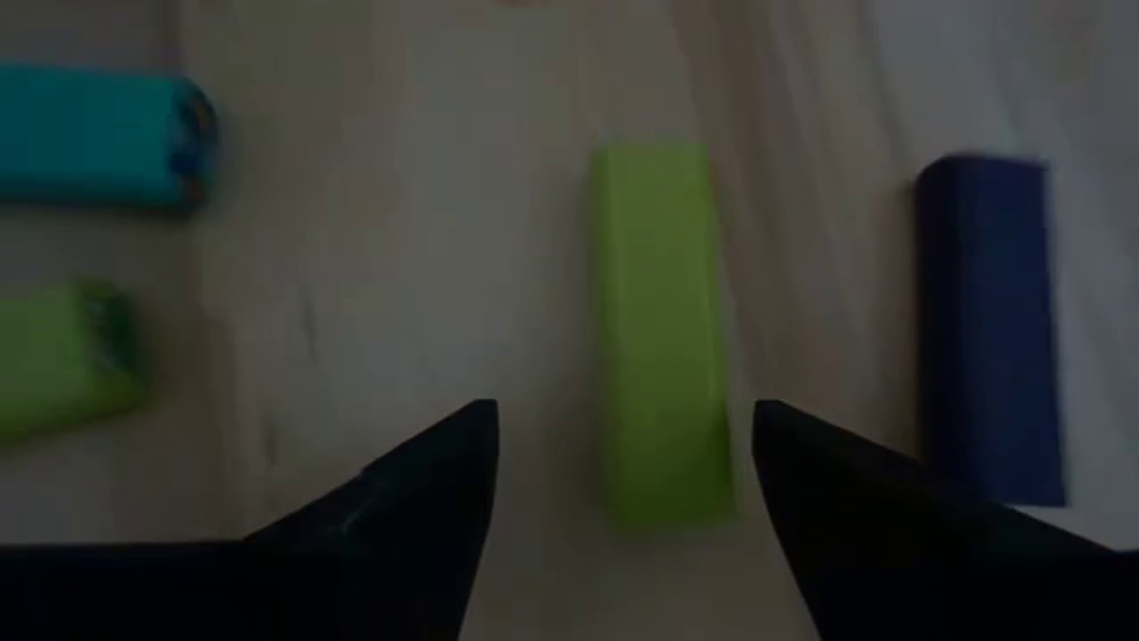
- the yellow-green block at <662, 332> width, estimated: 2.4cm
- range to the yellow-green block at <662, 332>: 11.0cm
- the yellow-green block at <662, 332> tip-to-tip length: 7.5cm
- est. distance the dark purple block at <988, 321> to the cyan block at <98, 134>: 18.3cm
